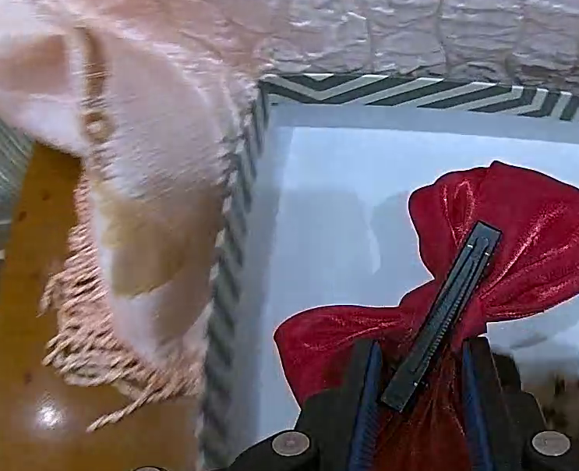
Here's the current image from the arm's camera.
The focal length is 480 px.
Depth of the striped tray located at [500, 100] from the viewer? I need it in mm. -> Around 180 millimetres
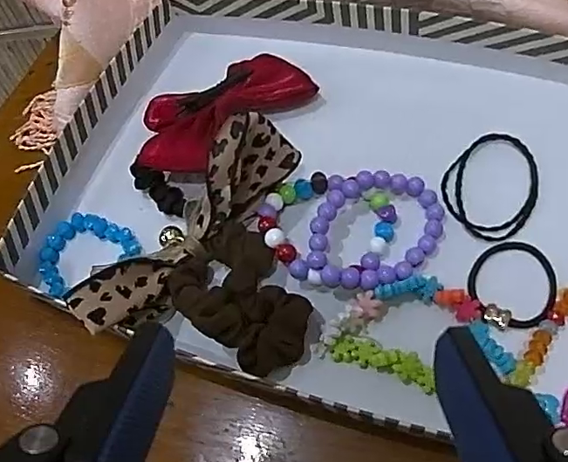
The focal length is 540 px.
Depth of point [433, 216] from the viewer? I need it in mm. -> Around 262 millimetres
